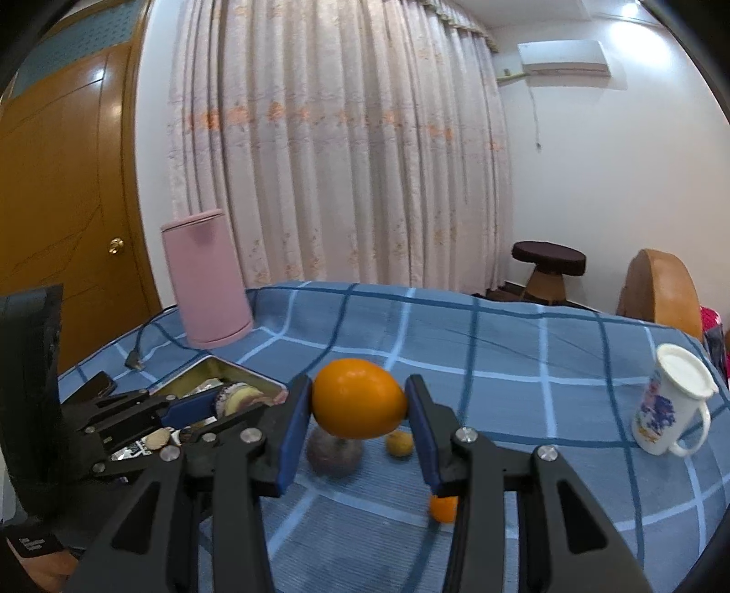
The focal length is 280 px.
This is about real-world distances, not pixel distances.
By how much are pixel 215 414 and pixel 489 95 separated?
8.597 feet

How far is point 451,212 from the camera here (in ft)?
5.634

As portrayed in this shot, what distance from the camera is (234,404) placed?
0.151 meters

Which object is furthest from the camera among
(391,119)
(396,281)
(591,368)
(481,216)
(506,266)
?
(506,266)

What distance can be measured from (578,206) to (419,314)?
232.5 cm

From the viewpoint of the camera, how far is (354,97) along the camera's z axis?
1.080 metres

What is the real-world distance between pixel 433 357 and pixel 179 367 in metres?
0.395

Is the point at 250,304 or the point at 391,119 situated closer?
the point at 250,304

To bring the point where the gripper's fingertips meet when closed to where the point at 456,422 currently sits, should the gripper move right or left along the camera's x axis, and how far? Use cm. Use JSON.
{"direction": "right", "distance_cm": 3.3}

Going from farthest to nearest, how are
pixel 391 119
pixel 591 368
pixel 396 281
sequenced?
pixel 396 281 → pixel 391 119 → pixel 591 368

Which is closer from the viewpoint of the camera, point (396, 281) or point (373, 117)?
point (373, 117)

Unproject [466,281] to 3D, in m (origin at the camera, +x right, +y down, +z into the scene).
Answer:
(0.850, -0.244, 2.044)

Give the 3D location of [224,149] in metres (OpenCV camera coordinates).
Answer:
(-0.517, -0.640, 0.870)

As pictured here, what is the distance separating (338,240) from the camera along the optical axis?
4.305ft

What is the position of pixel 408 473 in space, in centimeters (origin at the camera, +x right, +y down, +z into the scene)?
(4.6, 14.2, 21.6)

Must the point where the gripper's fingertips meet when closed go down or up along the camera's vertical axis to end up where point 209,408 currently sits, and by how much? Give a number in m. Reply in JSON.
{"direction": "down", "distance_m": 0.026}

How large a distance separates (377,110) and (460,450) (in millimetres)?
1532

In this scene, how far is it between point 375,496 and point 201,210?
1.056m

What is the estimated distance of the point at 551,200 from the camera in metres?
1.822

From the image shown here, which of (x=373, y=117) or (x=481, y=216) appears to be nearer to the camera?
(x=373, y=117)

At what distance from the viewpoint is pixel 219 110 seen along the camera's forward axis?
2.603ft

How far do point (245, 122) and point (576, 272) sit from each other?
2108mm

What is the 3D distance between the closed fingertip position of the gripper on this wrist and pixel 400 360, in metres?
0.247

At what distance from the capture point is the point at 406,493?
19.6 centimetres

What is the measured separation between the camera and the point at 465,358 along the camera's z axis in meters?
0.351

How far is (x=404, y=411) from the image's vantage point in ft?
0.355

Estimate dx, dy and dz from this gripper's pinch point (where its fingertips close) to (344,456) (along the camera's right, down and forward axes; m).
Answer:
(-0.011, 0.079, 0.074)
